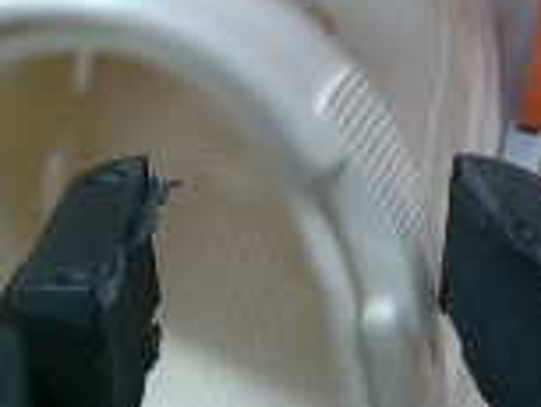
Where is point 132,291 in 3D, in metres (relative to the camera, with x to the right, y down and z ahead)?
(-0.015, 0.009, 0.081)

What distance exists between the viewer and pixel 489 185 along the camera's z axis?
9.3cm

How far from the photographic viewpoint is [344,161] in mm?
89

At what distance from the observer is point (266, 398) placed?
18.6 cm

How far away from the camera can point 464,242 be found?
0.309 feet

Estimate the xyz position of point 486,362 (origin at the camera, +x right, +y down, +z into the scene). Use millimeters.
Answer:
(25, 18, 90)

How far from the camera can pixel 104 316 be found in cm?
7.1

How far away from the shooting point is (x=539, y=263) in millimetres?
77

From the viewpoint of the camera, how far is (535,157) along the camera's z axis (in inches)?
7.45

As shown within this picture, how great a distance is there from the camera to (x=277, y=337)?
0.189 meters

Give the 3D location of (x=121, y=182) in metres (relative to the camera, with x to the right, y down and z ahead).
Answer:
(-0.018, -0.003, 0.095)

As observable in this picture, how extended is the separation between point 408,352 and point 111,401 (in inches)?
1.55

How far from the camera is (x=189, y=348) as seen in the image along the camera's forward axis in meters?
0.194
